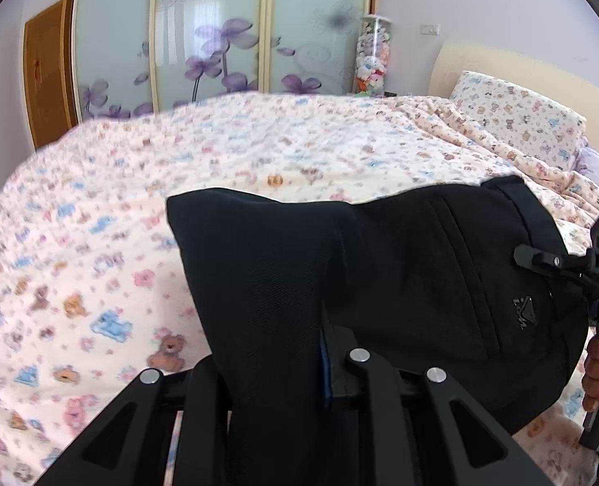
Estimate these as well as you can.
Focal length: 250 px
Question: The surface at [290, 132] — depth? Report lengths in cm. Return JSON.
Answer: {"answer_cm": 64.0}

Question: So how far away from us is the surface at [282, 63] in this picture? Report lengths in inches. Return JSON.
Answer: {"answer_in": 64.3}

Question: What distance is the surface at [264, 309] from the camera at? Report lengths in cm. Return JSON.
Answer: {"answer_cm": 8.3}

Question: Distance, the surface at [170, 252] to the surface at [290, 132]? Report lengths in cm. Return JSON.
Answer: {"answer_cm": 50.0}

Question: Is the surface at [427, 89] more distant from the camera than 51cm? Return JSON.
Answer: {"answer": true}

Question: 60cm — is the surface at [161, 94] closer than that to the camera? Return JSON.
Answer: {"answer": false}

